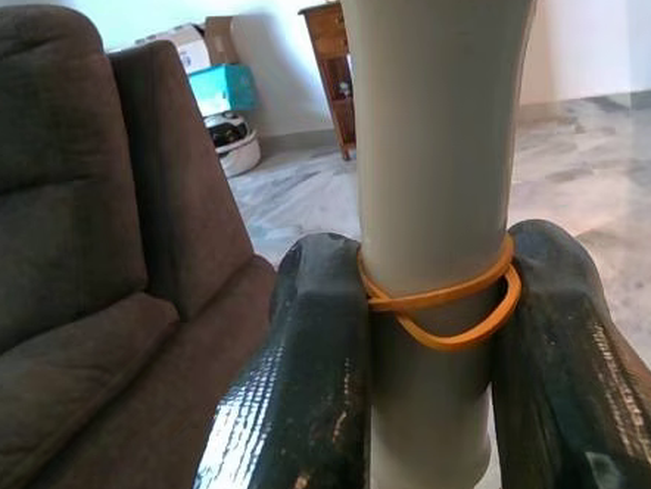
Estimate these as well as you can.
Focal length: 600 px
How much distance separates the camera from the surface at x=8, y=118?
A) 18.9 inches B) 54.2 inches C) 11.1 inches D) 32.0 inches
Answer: D
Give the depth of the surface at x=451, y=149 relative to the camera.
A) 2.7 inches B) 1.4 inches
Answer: A
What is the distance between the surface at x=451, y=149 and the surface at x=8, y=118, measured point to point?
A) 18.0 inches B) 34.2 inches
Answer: B
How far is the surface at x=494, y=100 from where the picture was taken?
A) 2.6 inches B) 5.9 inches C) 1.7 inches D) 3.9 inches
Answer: A
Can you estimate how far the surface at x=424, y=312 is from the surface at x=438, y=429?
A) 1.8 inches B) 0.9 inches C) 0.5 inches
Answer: B
